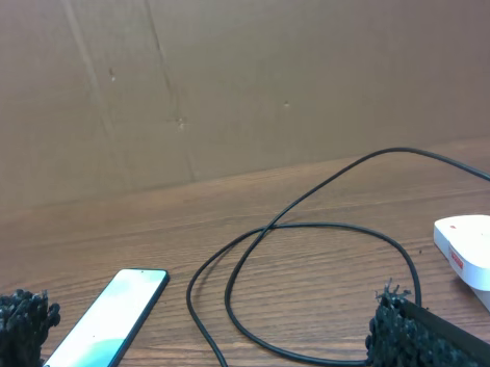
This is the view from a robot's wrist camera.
What forward distance along the approach axis separates the fingertips from the phone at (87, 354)?
(A) 0.306 m
(B) 0.157 m
(C) 0.080 m
B
Is the phone sitting left or right of the fingertips?
(A) left
(B) right
A
What vertical correction in the tool frame aligns the tool tip with the phone?
(A) down: 0.214 m
(B) up: 0.214 m
A
